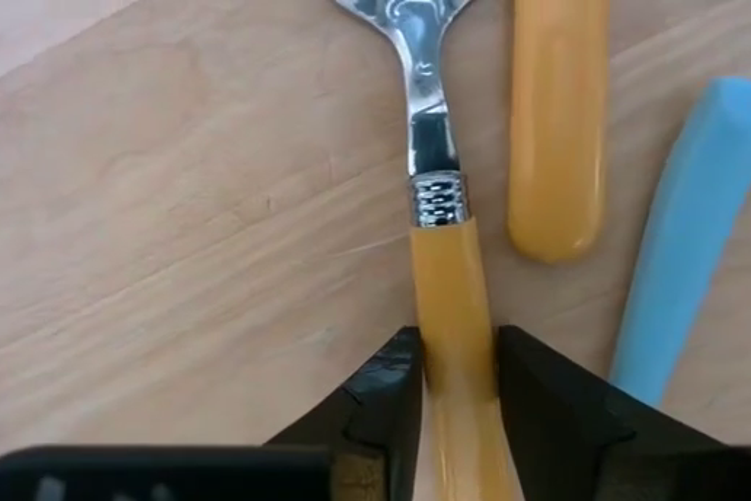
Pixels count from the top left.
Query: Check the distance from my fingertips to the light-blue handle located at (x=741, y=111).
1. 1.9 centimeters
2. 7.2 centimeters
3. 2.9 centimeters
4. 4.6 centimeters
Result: 2
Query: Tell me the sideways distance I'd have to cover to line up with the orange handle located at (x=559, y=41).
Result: Right: 1.5 centimeters
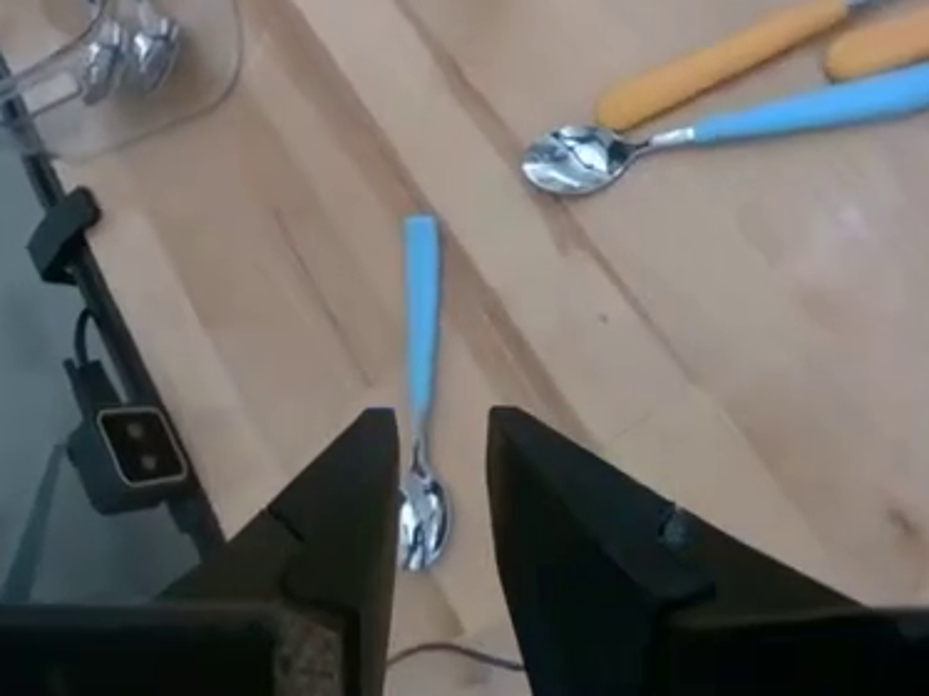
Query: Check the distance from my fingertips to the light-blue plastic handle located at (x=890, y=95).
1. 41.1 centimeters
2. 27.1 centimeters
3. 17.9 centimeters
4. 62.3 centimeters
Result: 2
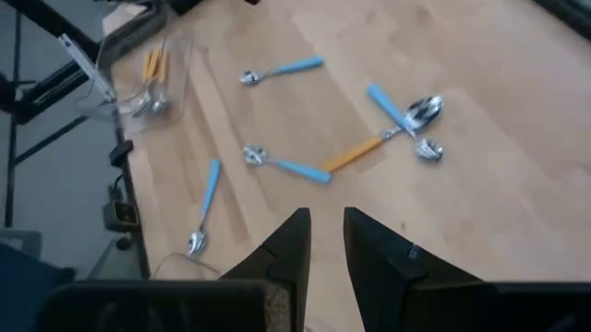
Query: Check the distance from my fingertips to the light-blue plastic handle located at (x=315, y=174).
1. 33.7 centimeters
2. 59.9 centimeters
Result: 1
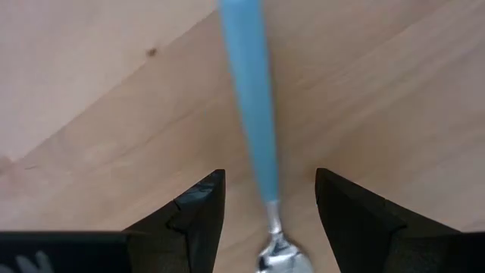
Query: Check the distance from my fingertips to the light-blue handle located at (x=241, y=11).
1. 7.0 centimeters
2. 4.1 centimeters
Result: 1
